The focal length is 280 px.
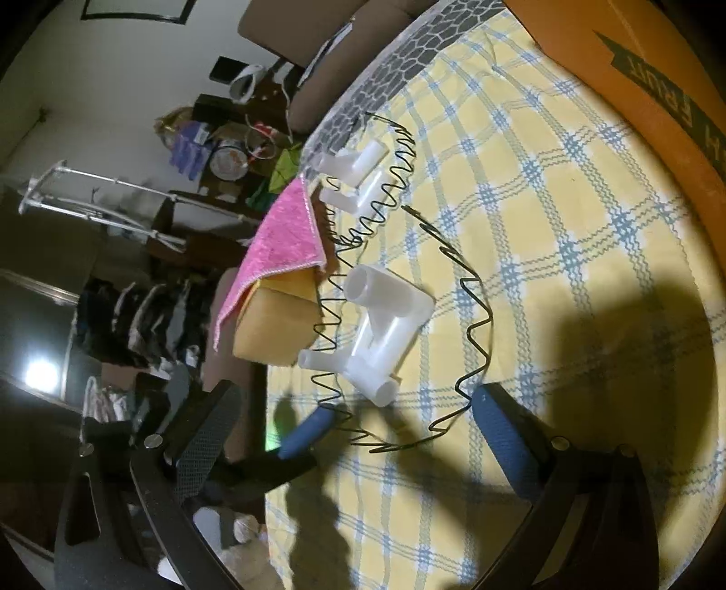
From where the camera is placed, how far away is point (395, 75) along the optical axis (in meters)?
0.252

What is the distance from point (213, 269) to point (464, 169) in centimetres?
88.6

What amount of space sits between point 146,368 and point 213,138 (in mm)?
1289

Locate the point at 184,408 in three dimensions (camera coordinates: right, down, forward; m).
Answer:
(-0.065, 0.040, 0.086)

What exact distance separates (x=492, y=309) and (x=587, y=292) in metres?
0.044

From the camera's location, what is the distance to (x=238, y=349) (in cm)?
24.5

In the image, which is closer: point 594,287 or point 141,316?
point 594,287

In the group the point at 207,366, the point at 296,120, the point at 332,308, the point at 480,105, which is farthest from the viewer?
the point at 296,120

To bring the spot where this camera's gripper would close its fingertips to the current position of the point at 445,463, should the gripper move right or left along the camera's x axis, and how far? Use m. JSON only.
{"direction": "right", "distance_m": 0.041}

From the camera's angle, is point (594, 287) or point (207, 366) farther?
point (207, 366)

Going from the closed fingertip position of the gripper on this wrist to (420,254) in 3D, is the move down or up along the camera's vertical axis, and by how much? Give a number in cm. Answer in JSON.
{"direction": "up", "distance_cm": 6.4}

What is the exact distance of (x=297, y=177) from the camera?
12.41 inches

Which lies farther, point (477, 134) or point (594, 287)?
point (477, 134)

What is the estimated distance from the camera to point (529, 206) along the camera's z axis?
0.104 m

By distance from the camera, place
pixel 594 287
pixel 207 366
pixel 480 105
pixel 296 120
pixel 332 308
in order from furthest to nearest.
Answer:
pixel 296 120
pixel 207 366
pixel 332 308
pixel 480 105
pixel 594 287

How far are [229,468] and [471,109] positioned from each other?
0.295 metres

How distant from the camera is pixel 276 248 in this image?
249mm

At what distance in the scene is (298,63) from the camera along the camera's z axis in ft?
3.361

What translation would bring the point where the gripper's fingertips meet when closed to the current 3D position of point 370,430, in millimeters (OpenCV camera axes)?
(7, 43, 31)

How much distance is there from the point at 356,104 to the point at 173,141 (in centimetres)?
171.9

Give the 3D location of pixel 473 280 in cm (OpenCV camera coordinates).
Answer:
(5.5, -1.0, 12.5)

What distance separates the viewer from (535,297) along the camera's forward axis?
0.096 metres

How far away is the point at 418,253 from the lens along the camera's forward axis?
0.162 m

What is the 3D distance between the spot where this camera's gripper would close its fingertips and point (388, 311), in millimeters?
36

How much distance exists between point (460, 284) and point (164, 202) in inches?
52.17

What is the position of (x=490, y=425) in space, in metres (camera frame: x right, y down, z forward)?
(0.050, 0.046, 0.088)

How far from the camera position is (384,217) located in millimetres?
198
